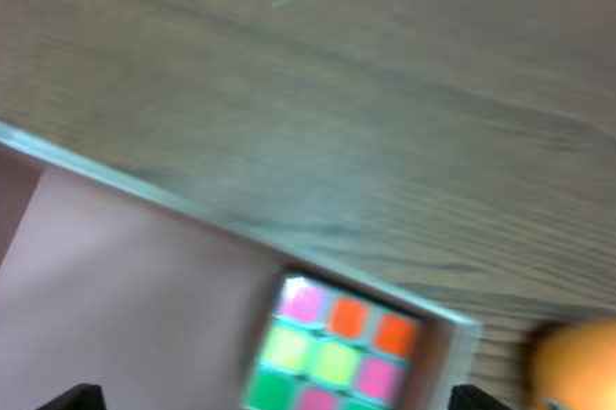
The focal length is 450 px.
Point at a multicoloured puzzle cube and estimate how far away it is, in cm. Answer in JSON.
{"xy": [332, 363], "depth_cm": 17.7}
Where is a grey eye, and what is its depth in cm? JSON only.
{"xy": [555, 407], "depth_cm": 21.1}
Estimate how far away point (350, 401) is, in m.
0.177
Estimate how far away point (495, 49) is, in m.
0.257
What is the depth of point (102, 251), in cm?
22.8
